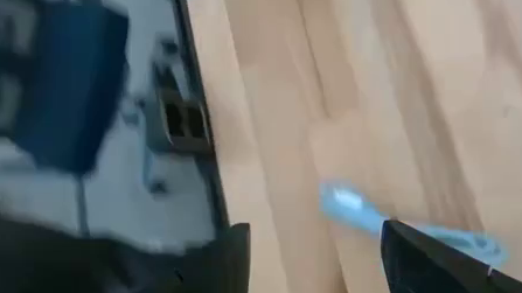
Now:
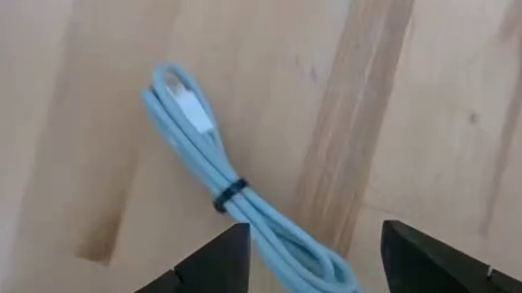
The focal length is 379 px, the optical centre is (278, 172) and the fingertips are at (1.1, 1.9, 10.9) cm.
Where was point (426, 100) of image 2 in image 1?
[472, 116]
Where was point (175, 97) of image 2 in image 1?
[335, 197]
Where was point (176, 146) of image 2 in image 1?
[350, 220]
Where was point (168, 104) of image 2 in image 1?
[334, 202]
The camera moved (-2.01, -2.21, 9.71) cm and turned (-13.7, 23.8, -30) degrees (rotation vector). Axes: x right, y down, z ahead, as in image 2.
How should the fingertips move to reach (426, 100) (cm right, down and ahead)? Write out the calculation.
Match in image 1: (472, 116)
Lens distortion: small
With the camera's turn undone = (472, 116) rotated by (13.7, -23.8, 30) degrees = (333, 94)
Shift in x = 333 - 426 = -93 px
Pixels from centre = 333 - 278 = 55 px
Depth = (focal length * move right - pixels from centre * move ahead) / shift = (379 * (-2.01) - 55 * 9.71) / (-93) = (-761.79 - 534.05) / (-93) = -1295.84 / (-93) = 13.9 cm
Right of the camera = (x - centre x) * depth / focal length = (426 - 278) * 13.9 / 379 = 5.4 cm
Down from the camera = (y - centre y) * depth / focal length = (100 - 172) * 13.9 / 379 = -2.6 cm
Offset = (right, down, depth) - fingertips = (5.4, -2.6, 13.9) - (1.1, 1.9, 10.9) = (4.3, -4.5, 3.0) cm
Would closing now pinch that exact spot? no
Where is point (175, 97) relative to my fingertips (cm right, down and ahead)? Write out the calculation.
Match in image 1: (335, 197)
Lens distortion: small, but the point shifts too little to triangulate reliably
Estimated depth: about 13.4 cm
Right of the camera = (x - centre x) * depth / focal length = (175 - 278) * 13.4 / 379 = -3.6 cm
Down from the camera = (y - centre y) * depth / focal length = (97 - 172) * 13.4 / 379 = -2.7 cm
Offset = (right, down, depth) - fingertips = (-3.6, -2.7, 13.4) - (1.1, 1.9, 10.9) = (-4.7, -4.6, 2.5) cm
Would closing now pinch that exact spot? no
